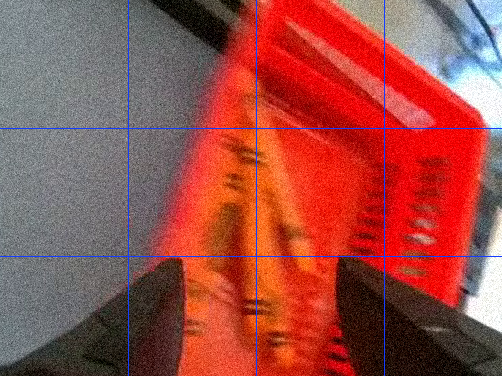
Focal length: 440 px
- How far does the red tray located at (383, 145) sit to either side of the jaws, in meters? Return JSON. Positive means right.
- {"right_m": 0.065}
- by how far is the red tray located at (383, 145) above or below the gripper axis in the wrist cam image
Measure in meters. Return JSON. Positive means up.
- {"up_m": 0.011}
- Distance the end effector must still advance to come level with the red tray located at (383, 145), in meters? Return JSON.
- {"answer_m": 0.108}
